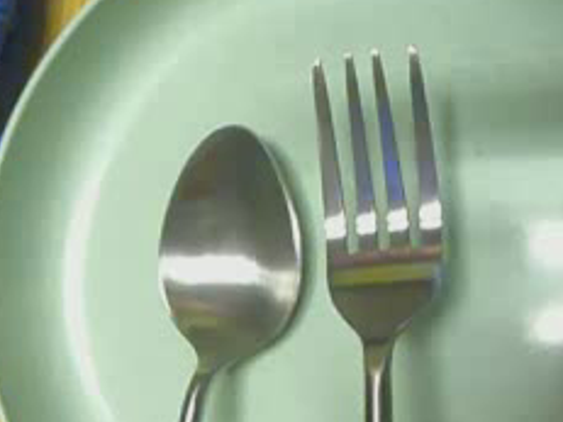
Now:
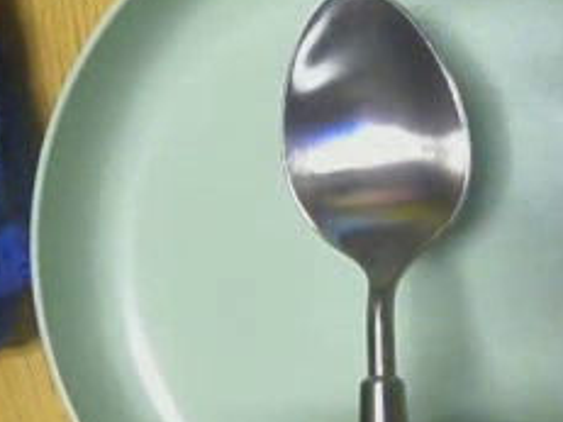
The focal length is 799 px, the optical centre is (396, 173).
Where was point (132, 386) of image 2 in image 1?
[53, 324]
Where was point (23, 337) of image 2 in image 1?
out of view
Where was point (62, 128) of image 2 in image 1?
[68, 44]
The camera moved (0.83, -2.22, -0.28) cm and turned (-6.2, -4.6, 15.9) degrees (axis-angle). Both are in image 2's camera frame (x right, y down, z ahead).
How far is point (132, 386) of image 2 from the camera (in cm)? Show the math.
In image 1: (53, 324)
Lens distortion: too large to triangulate
Depth by eye ≈ 19.8 cm
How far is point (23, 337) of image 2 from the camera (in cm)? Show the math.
In image 1: out of view, so can't triangulate
Depth by eye ≈ 23.4 cm
